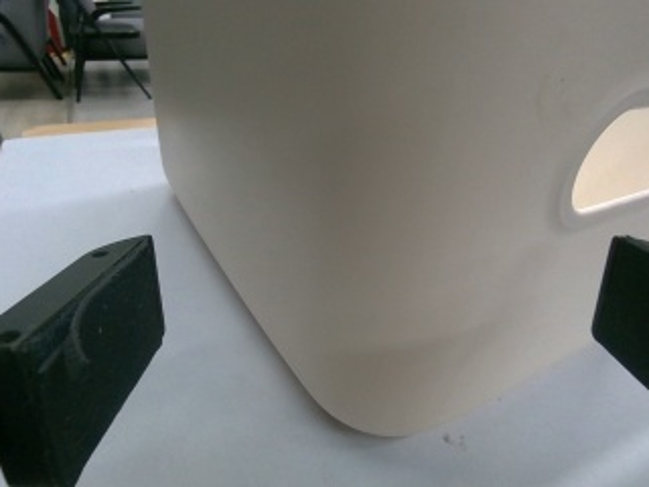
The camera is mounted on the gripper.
closest between the bin at (388, 203) and the surface at (499, 390)	The bin at (388, 203)
depth of the surface at (435, 309)	119 mm
the surface at (167, 352) depth (from camera)	191 mm
depth to the surface at (376, 370)	133 mm
additional distance the surface at (59, 212) beyond the surface at (355, 120)	181 mm
